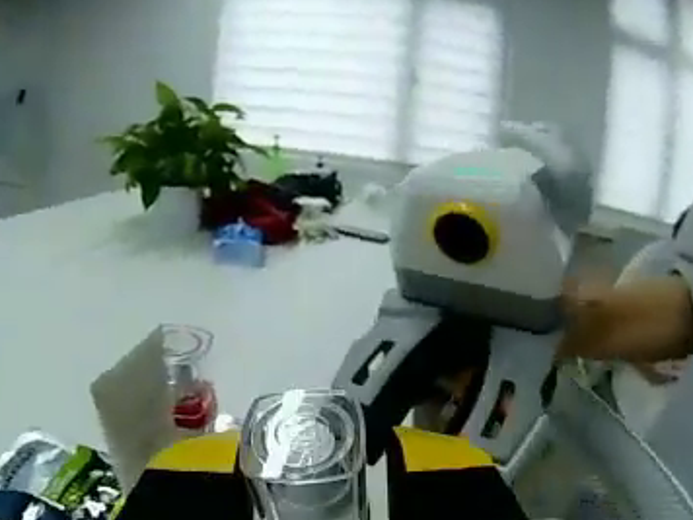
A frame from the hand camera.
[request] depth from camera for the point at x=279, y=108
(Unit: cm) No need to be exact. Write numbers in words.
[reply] two hundred twenty-four centimetres
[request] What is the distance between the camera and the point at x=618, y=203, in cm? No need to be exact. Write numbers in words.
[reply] two hundred eleven centimetres
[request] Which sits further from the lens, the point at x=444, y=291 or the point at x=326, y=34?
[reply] the point at x=326, y=34
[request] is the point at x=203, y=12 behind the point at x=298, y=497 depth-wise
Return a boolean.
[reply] true
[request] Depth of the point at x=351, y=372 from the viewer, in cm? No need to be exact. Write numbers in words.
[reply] seventeen centimetres
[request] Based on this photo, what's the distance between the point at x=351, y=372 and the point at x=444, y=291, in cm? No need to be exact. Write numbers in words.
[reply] five centimetres
